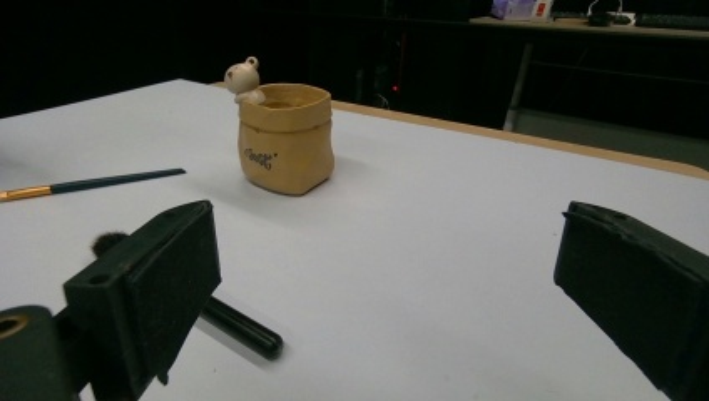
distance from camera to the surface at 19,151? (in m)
Depth: 0.391 meters.
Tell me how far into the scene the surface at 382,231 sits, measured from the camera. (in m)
The depth is 0.266 meters.
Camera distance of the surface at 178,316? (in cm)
Estimated at 7.1 centimeters.
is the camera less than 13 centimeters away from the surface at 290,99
No.
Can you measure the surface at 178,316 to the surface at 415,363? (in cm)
I get 13.2 centimeters.
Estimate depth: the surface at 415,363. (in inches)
Its depth is about 6.8 inches.
